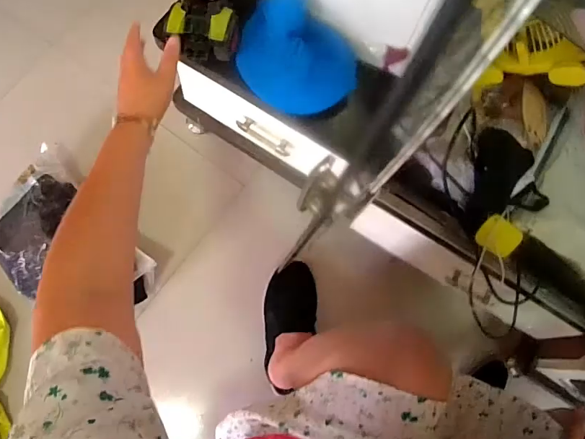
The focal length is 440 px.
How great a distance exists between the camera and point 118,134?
408 mm

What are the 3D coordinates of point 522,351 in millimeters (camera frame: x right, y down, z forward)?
(459, 275, 774)

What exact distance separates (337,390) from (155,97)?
34.7 cm

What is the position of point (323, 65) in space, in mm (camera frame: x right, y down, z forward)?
(43, -199, 554)

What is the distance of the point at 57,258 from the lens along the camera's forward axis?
309mm

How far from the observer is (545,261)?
0.564 metres

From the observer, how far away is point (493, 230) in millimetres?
538

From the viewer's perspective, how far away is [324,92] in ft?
1.854

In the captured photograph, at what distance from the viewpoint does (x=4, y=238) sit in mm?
693

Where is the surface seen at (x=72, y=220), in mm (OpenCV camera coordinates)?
(-181, 5, 336)

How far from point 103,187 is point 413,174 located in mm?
389

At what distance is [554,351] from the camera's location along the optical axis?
0.683 metres

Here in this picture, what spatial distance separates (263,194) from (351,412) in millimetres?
474

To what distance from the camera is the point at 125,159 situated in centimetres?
39.4

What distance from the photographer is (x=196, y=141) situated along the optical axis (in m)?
0.859
